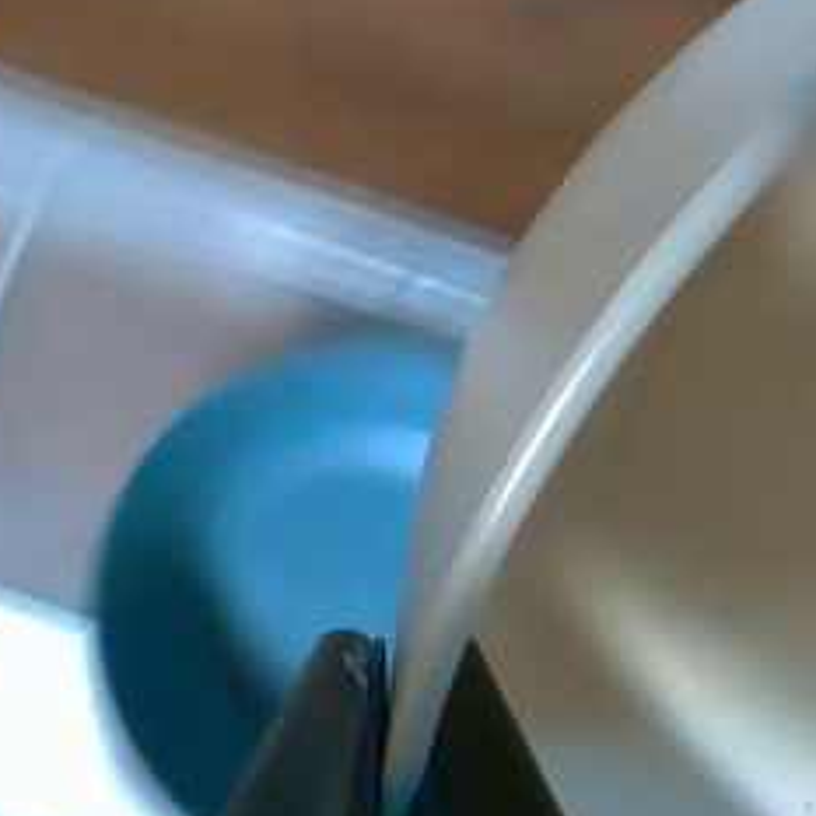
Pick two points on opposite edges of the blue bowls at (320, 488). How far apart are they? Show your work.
Actual size: about 15.3 cm
Endpoints: (115, 706), (447, 354)
Size in pixels = sqrt((447 - 115)^2 + (706 - 354)^2) = 484 px
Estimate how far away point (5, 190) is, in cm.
47.0
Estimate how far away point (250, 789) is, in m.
0.070
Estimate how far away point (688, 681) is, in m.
0.141
